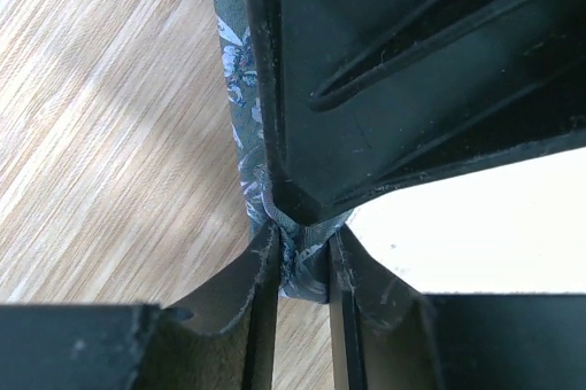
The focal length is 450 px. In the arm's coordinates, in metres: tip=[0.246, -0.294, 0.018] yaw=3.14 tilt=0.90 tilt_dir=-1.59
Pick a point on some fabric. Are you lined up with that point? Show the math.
Fabric: pixel (305, 263)
Spot straight below the gripper: (306, 229)
Gap right in the image ≈ 0.000 m
Gap up in the image ≈ -0.009 m
Image right, in the arm's axes = (cos(yaw), sin(yaw)) = (cos(3.14), sin(3.14)) = (-1.000, 0.002)
Image up, in the arm's axes = (-sin(yaw), cos(yaw)) = (-0.002, -1.000)
Move = gap right × image right + gap up × image up = 0.000 × (-1.000, 0.002) + (-0.009) × (-0.002, -1.000) = (0.000, 0.009) m
Target = tip + move = (0.246, -0.294) + (0.000, 0.009) = (0.246, -0.285) m
Length of the move = √(0.000² + 0.009²) = 0.009 m
Lined up (within 0.02 m)? 0.009 < 0.02, so yes
